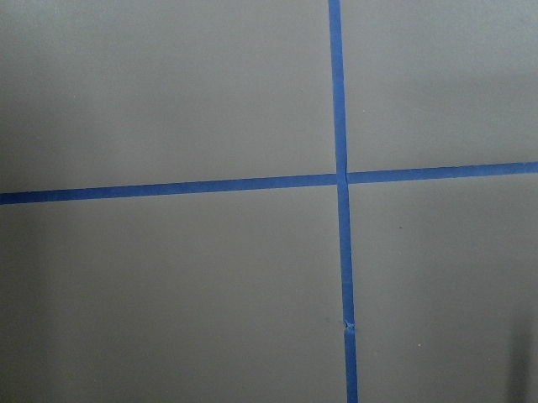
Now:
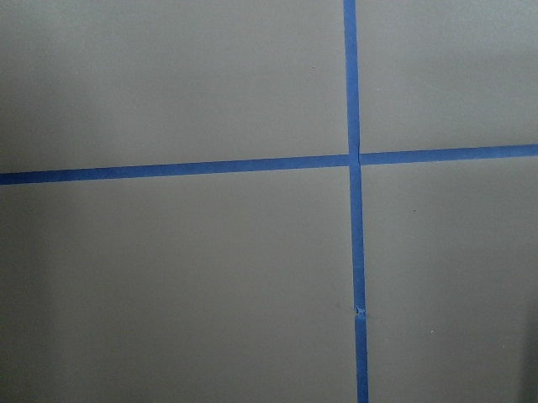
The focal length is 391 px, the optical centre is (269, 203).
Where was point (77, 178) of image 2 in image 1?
[75, 197]
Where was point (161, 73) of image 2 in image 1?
[156, 96]
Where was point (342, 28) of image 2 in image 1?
[329, 52]
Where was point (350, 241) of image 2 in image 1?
[338, 257]
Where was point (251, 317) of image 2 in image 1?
[244, 332]
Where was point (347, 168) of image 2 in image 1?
[335, 186]
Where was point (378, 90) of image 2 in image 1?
[364, 112]
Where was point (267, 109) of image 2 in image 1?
[258, 130]
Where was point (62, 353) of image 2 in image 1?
[60, 367]
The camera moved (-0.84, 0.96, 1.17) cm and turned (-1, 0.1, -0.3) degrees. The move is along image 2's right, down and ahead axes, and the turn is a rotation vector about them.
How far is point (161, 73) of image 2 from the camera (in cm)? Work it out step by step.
In image 1: (156, 96)
Lens distortion: small
With the camera's turn undone = (156, 96) rotated by (1, -0.1, 0.3) degrees = (155, 88)
Shift in y = 88 − 73 = 15 px
Pixels from centre = 88 − 203 = -115 px
Depth = (focal length × move down − pixels from centre × move ahead) / shift = (391 × 0.96 − (-115) × 1.17) / 15 = (375.36 − (-134.55)) / 15 = 509.91 / 15 = 34.0 cm
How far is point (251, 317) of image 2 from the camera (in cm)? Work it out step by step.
In image 1: (244, 332)
Lens distortion: small
With the camera's turn undone = (244, 332) rotated by (1, -0.1, 0.3) degrees = (243, 324)
Shift in x = 243 − 251 = -8 px, too small to triangulate
Depth by eye ≈ 34.8 cm
